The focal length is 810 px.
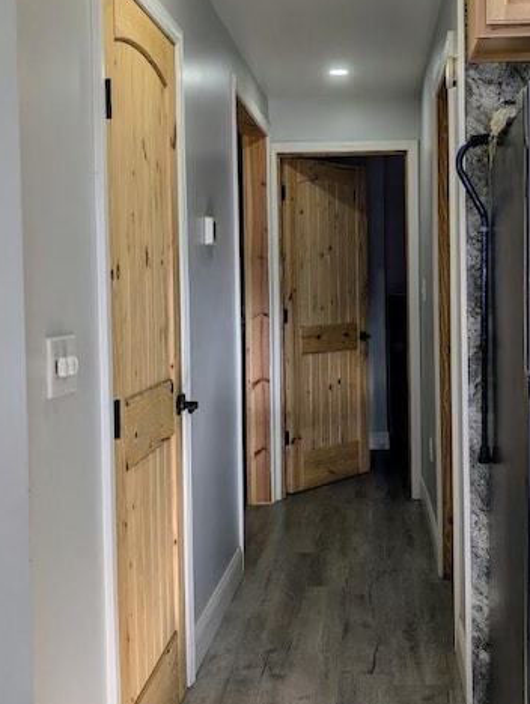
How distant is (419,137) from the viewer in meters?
4.82

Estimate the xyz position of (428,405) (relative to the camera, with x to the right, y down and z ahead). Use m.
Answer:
(0.89, 0.29, 4.41)

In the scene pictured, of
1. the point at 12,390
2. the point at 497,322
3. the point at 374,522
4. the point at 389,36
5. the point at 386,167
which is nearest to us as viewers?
the point at 12,390

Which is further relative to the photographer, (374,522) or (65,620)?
(374,522)

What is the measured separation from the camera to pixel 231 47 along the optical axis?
3694 mm

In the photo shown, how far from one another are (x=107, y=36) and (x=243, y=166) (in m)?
2.96

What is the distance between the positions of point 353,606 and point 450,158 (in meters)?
1.87

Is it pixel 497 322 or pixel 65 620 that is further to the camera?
pixel 497 322

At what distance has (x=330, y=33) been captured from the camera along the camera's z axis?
12.0 ft

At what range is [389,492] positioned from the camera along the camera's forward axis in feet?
16.9

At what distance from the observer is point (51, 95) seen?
1.65 meters

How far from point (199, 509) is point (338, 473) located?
255 cm

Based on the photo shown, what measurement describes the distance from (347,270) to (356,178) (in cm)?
65

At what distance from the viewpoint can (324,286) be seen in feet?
17.3

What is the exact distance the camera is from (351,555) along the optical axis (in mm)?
4021

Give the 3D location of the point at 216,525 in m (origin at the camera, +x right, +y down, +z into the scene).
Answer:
(-0.19, 0.69, 3.33)

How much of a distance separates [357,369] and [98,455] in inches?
148

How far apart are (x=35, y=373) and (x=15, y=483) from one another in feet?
0.66

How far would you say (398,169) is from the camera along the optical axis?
21.4 ft

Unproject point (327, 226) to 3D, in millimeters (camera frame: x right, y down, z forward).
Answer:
(412, -826, 5283)

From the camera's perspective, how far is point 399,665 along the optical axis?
9.45 feet

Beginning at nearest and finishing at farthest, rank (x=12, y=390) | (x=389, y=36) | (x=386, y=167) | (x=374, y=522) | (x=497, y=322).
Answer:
(x=12, y=390) < (x=497, y=322) < (x=389, y=36) < (x=374, y=522) < (x=386, y=167)

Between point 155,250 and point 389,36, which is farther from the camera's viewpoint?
point 389,36
